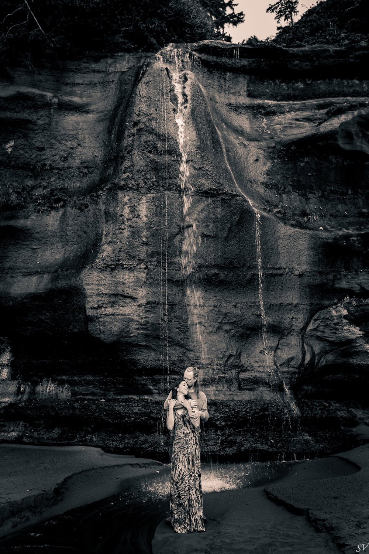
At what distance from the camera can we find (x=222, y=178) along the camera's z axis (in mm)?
8352

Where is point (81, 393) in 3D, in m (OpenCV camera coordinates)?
(-1.84, 2.08, 7.18)

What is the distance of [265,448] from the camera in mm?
6871

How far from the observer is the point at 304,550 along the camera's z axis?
3461 mm

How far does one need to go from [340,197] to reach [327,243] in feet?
5.08

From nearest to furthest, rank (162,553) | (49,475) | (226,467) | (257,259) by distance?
(162,553) < (49,475) < (226,467) < (257,259)

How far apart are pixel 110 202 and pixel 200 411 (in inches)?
198

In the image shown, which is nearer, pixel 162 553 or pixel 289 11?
pixel 162 553

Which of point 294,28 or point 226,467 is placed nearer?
point 226,467

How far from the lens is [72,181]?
8.87m

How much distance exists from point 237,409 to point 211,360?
961 millimetres

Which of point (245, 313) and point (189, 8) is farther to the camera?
point (189, 8)

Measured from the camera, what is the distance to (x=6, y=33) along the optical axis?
948 centimetres

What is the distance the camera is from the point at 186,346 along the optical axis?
291 inches

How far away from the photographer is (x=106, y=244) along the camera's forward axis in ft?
25.0

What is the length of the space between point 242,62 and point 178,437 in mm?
9429

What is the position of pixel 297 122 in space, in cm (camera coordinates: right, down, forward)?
(273, -375, 971)

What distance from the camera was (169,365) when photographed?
24.0ft

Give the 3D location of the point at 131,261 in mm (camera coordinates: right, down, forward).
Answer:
(-1006, -289, 7559)

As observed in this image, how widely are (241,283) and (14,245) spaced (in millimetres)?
4640

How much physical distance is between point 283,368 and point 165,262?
9.81 ft

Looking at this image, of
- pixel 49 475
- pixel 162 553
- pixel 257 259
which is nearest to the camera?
pixel 162 553

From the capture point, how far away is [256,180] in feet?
30.3
